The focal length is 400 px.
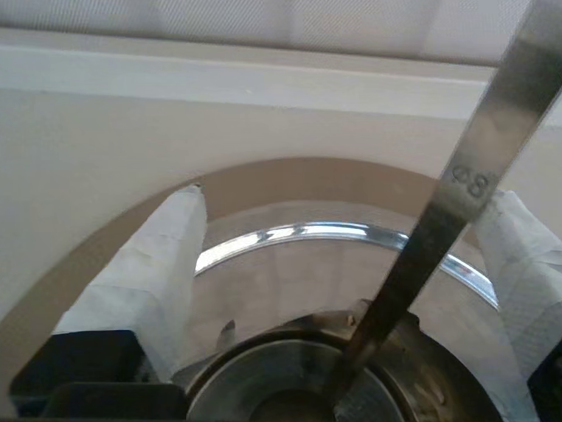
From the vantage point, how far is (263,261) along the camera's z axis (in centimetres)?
18.7

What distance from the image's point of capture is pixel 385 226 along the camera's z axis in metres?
0.197

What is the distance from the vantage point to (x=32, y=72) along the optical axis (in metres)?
0.234

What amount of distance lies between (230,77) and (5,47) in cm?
12.3

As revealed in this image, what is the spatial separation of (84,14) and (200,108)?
0.079m

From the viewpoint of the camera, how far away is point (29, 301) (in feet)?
0.587

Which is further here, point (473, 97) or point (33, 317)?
point (473, 97)

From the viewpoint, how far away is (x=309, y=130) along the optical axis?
0.771 ft

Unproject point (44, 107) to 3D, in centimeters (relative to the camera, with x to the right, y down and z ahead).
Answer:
(-13.6, -6.0, 23.6)

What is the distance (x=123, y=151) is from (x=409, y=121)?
0.552ft

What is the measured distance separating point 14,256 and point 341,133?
0.590 feet

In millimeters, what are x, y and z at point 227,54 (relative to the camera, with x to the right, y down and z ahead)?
(-31, -90, 232)

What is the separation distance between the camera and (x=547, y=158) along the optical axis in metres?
0.232

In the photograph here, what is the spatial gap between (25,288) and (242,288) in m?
0.098

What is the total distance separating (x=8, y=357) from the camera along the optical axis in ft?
0.546

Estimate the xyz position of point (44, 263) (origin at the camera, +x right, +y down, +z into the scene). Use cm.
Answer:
(-11.0, 2.5, 19.0)

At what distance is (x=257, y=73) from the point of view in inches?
9.16

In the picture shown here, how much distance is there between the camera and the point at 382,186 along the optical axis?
0.698 feet

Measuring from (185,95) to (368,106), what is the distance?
0.111 metres
